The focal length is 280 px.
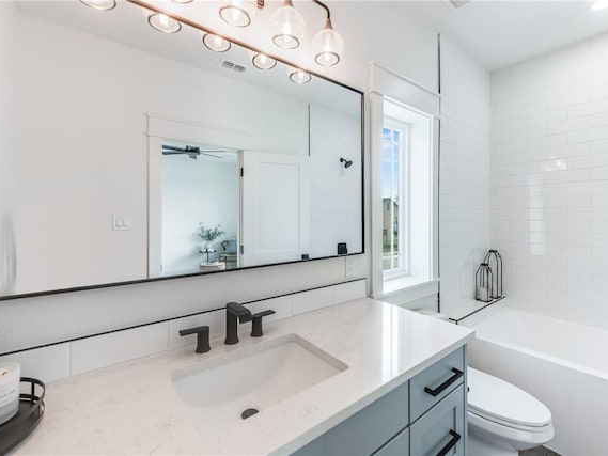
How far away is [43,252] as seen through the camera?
2.51 feet

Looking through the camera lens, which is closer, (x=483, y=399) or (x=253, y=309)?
(x=253, y=309)

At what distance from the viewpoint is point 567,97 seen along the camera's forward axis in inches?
84.8

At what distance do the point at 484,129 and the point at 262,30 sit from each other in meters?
2.28

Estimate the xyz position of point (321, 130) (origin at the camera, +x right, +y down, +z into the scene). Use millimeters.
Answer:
(87, -478, 1368)

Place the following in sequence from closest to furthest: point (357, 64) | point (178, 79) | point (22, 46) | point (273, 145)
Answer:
point (22, 46) < point (178, 79) < point (273, 145) < point (357, 64)

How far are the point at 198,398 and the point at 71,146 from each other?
80cm

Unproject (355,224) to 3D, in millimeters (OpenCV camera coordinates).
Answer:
(280, -17, 1495)

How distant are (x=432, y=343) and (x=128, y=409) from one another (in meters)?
0.88

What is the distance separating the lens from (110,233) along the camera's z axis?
0.85 meters

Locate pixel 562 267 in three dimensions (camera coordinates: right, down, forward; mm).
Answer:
(2122, 324, 2217)

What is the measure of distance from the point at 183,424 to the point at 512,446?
1.56 metres

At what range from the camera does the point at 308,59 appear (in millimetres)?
1306

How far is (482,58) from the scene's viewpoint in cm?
234

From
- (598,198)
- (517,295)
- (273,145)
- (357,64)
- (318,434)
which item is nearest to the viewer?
(318,434)

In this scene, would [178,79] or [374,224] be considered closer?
[178,79]

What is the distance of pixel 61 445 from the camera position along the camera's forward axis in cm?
54

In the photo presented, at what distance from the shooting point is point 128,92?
871 millimetres

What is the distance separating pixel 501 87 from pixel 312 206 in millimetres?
2442

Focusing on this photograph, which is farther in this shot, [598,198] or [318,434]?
[598,198]

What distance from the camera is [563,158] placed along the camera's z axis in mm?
2185

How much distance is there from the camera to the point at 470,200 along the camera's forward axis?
2344mm

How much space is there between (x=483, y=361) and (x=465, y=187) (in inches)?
52.1
